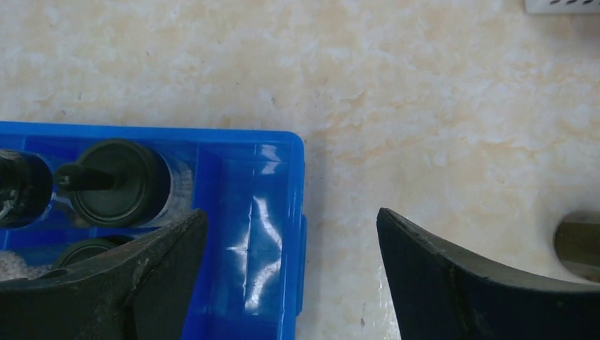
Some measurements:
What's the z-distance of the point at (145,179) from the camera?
around 0.204 metres

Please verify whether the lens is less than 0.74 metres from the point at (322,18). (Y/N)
Y

